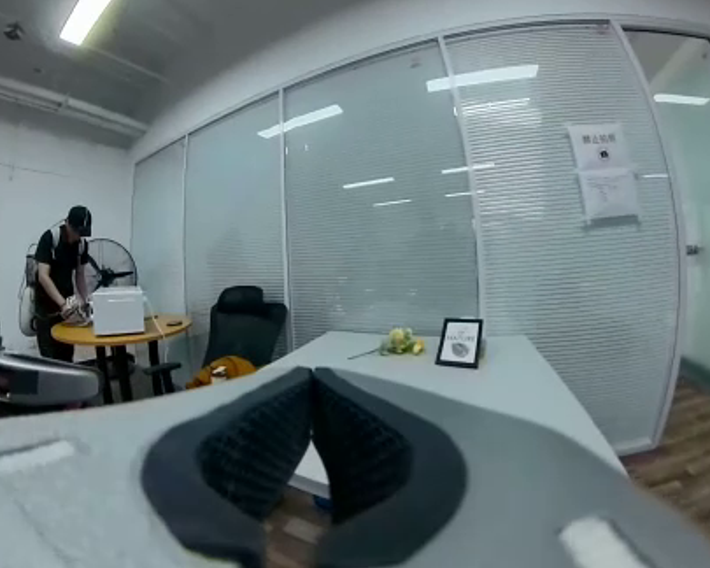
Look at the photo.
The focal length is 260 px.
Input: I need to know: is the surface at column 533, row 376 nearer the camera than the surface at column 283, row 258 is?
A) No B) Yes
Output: B
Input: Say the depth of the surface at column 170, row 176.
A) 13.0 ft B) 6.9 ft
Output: B
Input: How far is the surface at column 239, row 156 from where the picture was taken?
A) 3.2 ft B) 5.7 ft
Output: B
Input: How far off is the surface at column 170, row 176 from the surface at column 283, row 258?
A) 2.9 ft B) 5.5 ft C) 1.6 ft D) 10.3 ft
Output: B
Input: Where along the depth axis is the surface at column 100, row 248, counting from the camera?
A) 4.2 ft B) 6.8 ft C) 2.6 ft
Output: B
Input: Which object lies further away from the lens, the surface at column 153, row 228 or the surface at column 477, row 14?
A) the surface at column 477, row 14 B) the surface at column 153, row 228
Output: B
